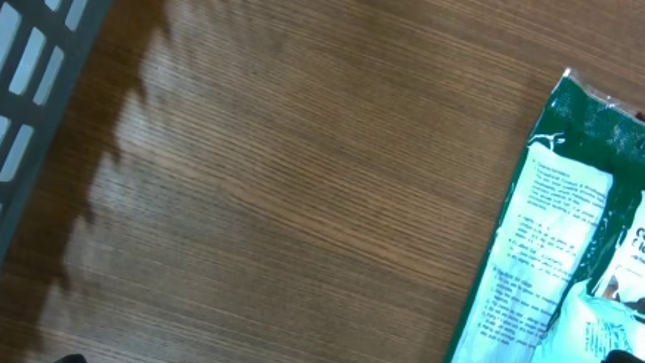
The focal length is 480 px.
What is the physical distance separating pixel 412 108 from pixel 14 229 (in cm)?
22.2

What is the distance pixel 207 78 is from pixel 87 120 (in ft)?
0.224

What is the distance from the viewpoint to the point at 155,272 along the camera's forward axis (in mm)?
264

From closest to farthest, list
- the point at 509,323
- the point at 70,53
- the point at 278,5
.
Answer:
1. the point at 70,53
2. the point at 509,323
3. the point at 278,5

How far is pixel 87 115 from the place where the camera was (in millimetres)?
270

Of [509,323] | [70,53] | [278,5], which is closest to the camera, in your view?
[70,53]

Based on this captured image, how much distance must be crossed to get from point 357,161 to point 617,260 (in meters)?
0.162

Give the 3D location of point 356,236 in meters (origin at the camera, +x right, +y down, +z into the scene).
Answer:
(0.020, 0.032, 0.272)

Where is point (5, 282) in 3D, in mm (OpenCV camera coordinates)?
(-169, 54, 259)

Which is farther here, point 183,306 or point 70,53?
point 183,306

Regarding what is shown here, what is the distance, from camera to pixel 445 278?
273 millimetres

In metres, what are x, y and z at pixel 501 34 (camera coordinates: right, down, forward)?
(0.108, -0.088, 0.287)

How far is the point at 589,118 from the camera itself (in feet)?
0.914

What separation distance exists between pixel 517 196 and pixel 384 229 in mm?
78

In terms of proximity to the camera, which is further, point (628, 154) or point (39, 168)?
point (628, 154)

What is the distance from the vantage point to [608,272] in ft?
0.871

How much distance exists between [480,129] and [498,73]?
0.036 meters

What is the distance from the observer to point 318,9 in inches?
11.11

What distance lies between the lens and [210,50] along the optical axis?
27.7 cm

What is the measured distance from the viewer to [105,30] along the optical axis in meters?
0.274

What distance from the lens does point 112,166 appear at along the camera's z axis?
0.268m

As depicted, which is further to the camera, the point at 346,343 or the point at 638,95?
the point at 638,95

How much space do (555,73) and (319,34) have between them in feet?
0.474
